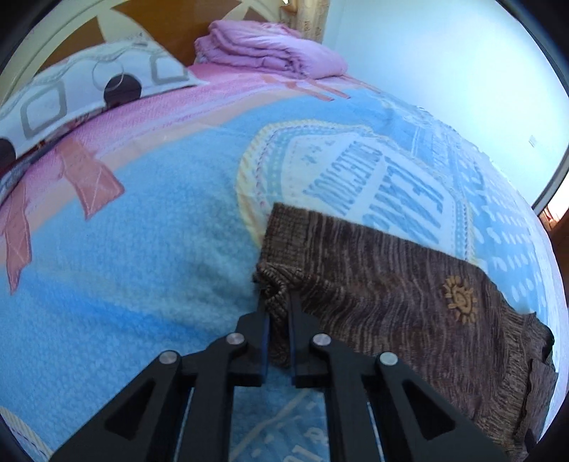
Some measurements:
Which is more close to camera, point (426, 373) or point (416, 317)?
Point (426, 373)
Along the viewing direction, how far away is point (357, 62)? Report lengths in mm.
About 1312 mm
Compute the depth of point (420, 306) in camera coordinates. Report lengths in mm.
About 128 mm
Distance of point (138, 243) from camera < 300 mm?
Yep
